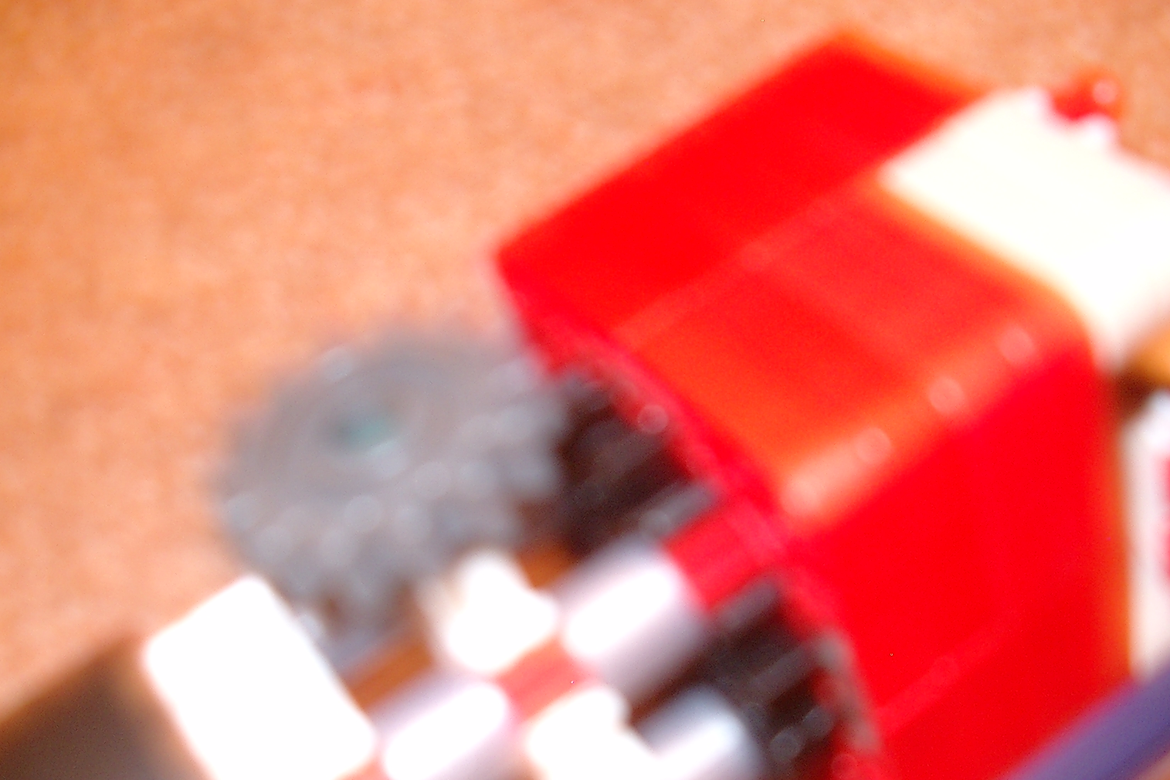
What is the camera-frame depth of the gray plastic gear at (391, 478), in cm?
13.8
